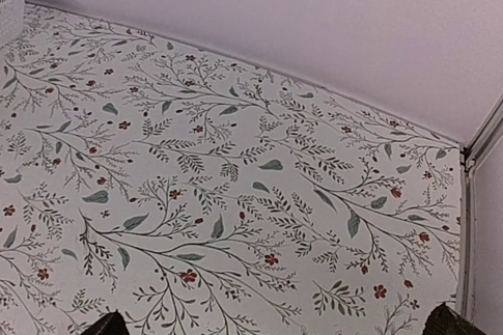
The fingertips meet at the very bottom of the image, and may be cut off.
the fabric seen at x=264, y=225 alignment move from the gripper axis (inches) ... left 0.3, then down 6.2
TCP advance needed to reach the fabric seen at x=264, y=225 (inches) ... 10.4
